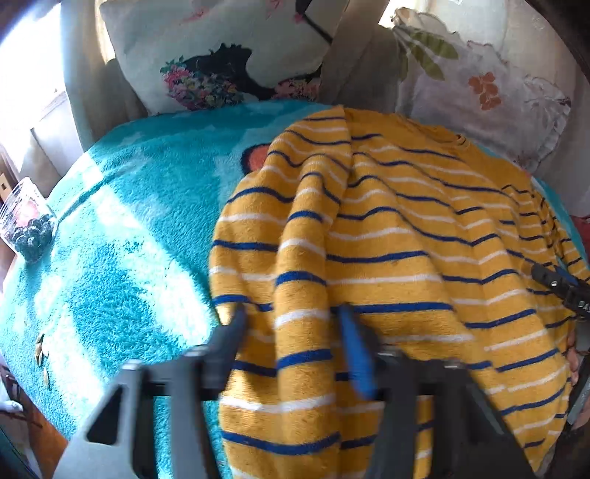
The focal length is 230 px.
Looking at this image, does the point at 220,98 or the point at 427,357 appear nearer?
the point at 427,357

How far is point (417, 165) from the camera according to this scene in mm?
211

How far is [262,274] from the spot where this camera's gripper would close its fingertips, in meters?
0.028

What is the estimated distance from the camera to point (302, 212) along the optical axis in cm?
13.9

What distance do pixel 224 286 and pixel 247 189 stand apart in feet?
0.247

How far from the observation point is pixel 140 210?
18.4 centimetres

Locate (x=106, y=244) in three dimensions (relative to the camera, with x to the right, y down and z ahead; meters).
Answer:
(-0.176, -0.002, 0.159)

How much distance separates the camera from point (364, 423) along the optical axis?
0.288 feet

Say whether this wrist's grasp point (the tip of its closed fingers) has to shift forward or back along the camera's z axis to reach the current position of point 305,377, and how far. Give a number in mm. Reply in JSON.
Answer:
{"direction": "back", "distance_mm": 42}

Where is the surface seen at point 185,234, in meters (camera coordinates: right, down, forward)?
(-0.088, -0.011, 0.169)

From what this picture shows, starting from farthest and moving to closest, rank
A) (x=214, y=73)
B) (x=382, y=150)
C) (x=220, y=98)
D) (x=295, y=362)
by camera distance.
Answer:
(x=220, y=98), (x=214, y=73), (x=382, y=150), (x=295, y=362)

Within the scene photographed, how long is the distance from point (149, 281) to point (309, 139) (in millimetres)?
196

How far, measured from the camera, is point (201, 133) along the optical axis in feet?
0.825

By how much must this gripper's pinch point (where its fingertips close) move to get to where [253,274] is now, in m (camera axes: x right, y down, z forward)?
(-0.025, -0.018, 0.011)

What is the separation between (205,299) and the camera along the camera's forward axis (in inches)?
5.37

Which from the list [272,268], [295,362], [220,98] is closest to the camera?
[295,362]

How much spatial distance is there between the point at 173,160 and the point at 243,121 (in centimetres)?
11.6

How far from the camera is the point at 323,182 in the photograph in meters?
0.164

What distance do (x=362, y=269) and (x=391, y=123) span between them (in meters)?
0.248

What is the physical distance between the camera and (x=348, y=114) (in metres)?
0.276

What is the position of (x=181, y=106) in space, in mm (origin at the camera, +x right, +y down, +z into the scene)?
(-194, -244, 303)

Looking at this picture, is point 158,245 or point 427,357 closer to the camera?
point 427,357

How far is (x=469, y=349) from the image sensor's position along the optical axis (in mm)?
95

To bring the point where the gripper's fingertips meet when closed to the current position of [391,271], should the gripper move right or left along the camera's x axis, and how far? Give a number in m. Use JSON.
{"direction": "right", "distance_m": 0.063}

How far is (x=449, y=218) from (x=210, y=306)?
0.215 metres

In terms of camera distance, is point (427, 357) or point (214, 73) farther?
point (214, 73)

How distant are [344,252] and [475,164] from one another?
0.294 metres
